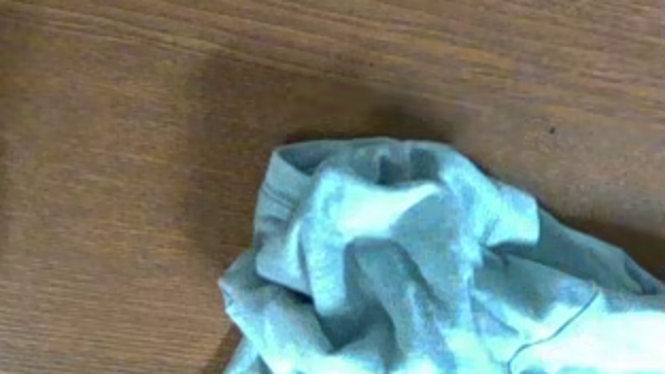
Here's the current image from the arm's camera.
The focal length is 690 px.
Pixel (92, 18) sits 26 cm from the camera.
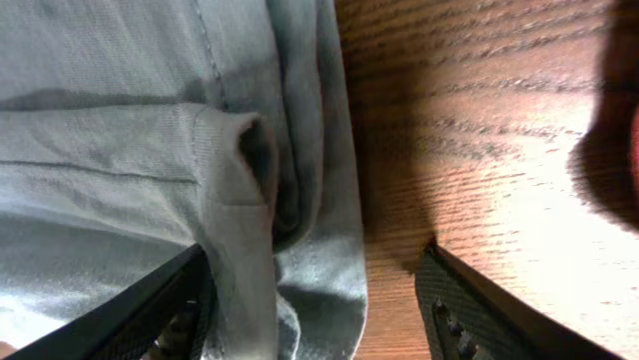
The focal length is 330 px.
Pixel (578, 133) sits 7 cm from the camera.
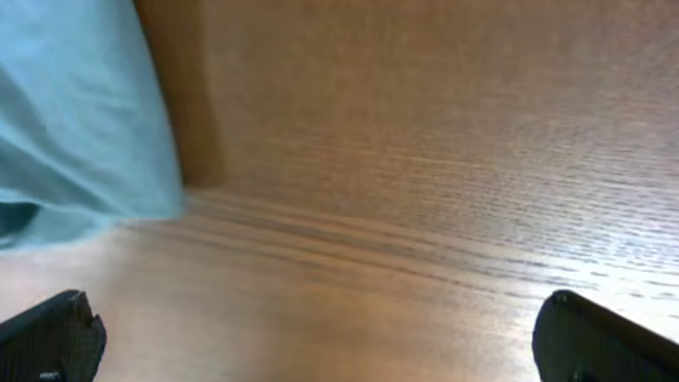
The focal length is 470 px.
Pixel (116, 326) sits 32 cm from the camera.
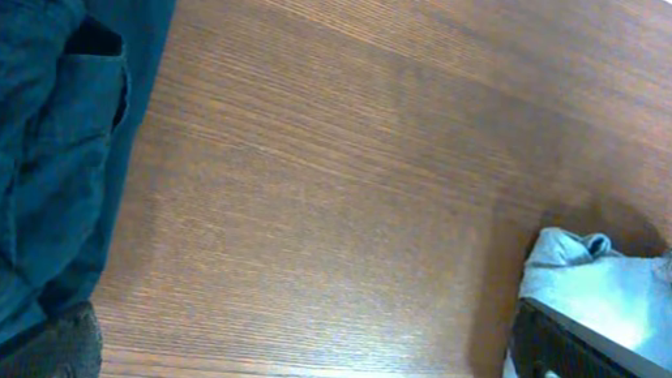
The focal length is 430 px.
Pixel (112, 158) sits 24 cm from the camera.
